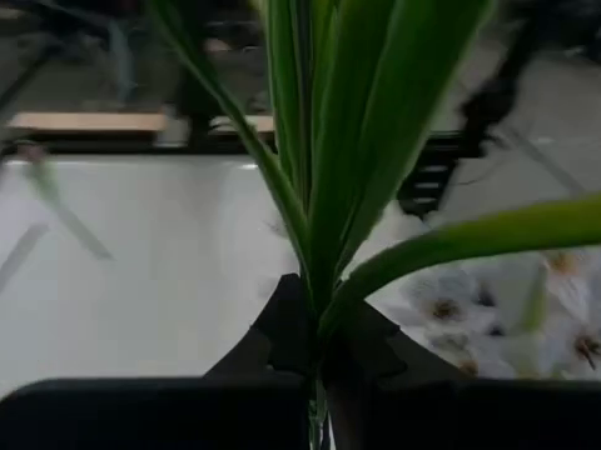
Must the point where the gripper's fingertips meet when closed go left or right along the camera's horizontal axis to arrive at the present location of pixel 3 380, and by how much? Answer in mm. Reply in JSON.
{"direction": "left", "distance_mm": 330}

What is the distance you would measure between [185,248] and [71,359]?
8.58 inches

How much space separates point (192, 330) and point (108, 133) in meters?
0.538

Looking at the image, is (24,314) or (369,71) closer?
(369,71)

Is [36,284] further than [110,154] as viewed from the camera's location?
No

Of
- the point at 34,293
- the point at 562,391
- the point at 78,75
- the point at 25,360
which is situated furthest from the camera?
the point at 78,75

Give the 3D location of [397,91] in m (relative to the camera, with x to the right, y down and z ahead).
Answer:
(0.019, -0.027, 0.083)

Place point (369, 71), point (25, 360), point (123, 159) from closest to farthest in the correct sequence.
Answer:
point (369, 71) → point (25, 360) → point (123, 159)

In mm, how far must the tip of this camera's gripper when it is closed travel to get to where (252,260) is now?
503

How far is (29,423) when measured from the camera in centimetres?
3.5

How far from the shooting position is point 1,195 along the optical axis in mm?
656

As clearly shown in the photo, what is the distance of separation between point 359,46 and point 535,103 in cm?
426.4

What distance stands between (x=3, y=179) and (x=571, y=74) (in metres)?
5.158

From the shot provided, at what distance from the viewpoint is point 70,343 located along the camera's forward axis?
46.5cm

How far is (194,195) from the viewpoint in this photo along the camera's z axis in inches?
27.98

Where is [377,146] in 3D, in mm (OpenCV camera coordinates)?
(16, -16, 86)

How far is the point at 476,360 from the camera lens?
0.484 m

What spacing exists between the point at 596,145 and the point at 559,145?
0.333 meters

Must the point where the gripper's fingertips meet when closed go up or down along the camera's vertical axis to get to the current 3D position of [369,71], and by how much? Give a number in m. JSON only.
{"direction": "up", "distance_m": 0.051}

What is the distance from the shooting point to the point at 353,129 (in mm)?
85

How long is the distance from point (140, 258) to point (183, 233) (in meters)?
0.080

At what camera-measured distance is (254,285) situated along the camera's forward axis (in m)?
0.569

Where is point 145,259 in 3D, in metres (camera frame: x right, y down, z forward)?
(-0.228, 0.051, 0.584)

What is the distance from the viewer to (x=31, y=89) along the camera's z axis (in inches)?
115.39

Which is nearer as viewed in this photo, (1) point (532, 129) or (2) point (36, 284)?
(2) point (36, 284)

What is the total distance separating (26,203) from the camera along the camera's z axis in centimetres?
64.7

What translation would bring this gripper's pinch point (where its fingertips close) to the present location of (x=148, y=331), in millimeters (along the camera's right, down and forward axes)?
(-193, 112, 380)
